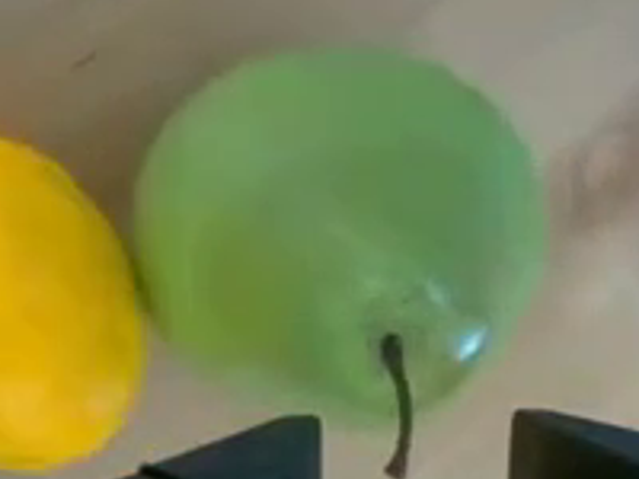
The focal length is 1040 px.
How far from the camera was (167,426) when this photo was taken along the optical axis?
9.24 inches

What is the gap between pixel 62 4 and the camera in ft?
0.640

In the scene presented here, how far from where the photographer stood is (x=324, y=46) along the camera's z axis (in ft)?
0.707

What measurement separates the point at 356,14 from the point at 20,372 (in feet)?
0.328

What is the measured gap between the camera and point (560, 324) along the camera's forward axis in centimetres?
26.9

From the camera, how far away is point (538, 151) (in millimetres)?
244

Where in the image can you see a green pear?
[349,228]

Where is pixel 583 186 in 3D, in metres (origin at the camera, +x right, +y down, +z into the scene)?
(0.064, -0.013, 0.255)

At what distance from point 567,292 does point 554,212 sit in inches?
0.95

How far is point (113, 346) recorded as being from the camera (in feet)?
0.594

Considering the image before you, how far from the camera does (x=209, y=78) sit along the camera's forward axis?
210 mm

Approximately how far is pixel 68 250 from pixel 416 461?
12.8 cm

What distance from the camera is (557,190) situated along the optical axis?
0.825 feet

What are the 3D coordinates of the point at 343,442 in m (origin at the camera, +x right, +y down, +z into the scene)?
(0.006, 0.051, 0.259)
